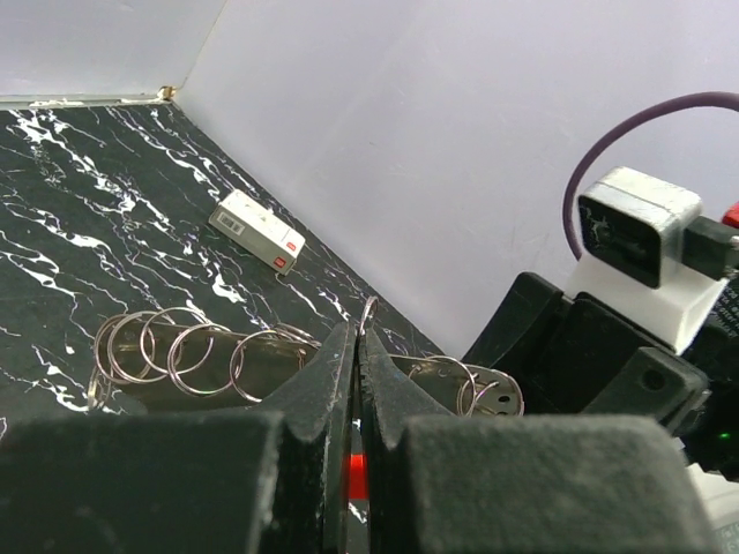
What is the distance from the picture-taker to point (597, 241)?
207 millimetres

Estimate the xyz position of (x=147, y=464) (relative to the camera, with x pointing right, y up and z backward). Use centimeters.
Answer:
(-1.5, -1.3, -3.1)

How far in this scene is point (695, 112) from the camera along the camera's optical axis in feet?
1.74

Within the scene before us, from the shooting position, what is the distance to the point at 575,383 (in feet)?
0.68

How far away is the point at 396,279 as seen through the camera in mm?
732

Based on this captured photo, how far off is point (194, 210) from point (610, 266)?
0.47 metres

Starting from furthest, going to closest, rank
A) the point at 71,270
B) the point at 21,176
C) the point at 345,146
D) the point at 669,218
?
the point at 345,146, the point at 21,176, the point at 71,270, the point at 669,218

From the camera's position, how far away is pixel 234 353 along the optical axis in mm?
160

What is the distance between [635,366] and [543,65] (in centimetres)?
51.0

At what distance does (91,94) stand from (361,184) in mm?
378

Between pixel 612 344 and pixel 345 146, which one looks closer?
pixel 612 344

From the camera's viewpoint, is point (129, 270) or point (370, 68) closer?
point (129, 270)

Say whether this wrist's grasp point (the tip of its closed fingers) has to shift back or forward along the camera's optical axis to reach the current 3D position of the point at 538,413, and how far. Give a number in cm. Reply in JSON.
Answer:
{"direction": "forward", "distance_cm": 6.9}

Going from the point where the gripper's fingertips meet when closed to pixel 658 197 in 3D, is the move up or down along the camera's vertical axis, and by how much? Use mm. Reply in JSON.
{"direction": "up", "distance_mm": 52}

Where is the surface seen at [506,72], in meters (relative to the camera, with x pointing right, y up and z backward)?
(0.188, 0.269, -0.581)

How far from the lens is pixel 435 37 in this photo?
594 mm

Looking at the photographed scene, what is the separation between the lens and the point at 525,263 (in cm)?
66.0

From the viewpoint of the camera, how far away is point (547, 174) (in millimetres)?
607

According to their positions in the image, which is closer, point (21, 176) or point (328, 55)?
point (21, 176)

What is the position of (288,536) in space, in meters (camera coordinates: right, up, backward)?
(-0.007, -0.025, -0.044)

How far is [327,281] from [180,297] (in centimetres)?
23.1

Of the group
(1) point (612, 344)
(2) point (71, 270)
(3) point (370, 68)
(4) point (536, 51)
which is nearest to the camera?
(1) point (612, 344)

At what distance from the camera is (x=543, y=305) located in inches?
8.25

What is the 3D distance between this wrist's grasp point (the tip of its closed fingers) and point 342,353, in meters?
0.04

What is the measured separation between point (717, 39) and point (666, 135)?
0.11 meters

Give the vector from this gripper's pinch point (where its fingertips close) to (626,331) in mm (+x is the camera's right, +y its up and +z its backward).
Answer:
(115, -3, -42)

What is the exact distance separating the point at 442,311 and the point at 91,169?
515 millimetres
